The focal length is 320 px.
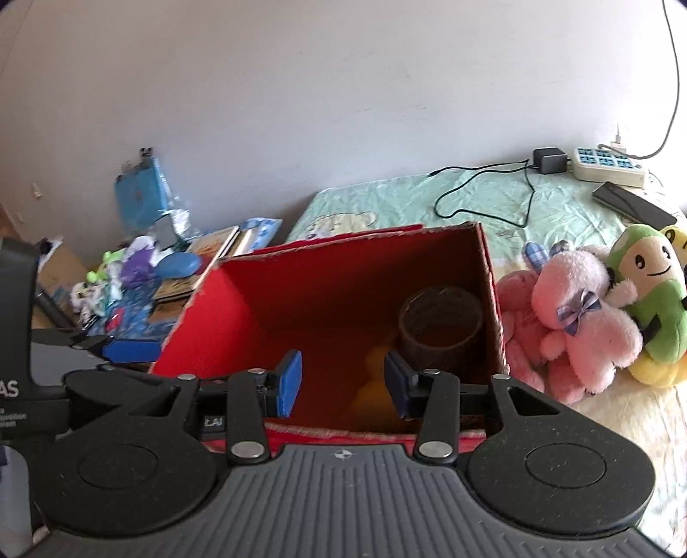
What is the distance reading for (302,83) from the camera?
0.552 m

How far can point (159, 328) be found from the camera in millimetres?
515

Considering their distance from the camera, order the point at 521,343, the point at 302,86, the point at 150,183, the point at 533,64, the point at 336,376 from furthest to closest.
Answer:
the point at 150,183
the point at 302,86
the point at 533,64
the point at 336,376
the point at 521,343

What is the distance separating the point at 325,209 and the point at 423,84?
0.311 meters

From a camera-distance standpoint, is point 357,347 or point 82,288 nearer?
point 357,347

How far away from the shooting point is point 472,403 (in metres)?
0.083

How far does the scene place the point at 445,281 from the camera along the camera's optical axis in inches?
10.81

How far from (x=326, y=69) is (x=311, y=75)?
3.2 centimetres

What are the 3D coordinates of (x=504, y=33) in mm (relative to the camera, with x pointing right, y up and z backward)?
(281, 431, -387)

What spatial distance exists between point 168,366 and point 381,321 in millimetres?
214

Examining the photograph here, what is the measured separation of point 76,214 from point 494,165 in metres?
1.523

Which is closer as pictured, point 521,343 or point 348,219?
point 521,343

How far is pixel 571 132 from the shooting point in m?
0.463

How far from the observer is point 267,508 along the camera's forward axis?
0.131ft

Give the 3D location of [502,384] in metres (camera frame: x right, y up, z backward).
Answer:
(0.045, -0.030, -0.080)

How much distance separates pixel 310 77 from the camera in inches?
21.29

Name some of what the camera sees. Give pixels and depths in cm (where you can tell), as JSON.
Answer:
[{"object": "bed", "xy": [493, 201], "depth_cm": 46.5}, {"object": "plush", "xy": [580, 318]}]

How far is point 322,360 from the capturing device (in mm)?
337
